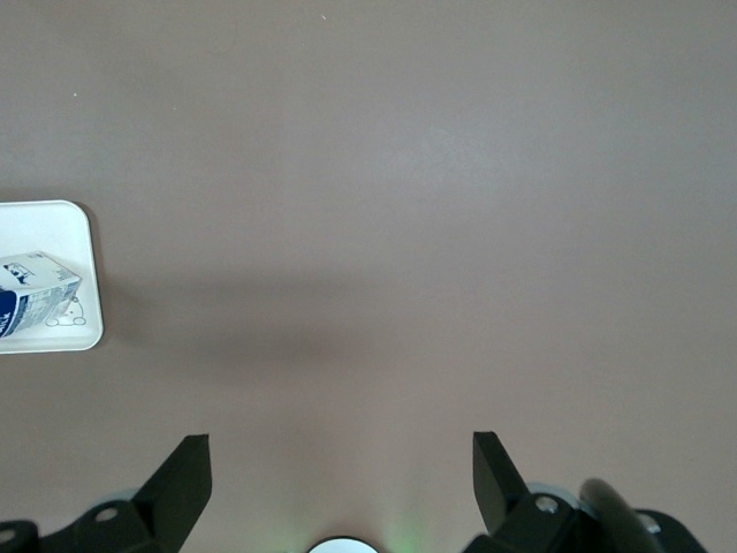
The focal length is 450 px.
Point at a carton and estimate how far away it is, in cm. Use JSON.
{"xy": [37, 287], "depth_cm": 57.1}
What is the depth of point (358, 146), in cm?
62.0
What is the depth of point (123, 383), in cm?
68.2
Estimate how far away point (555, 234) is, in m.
0.637
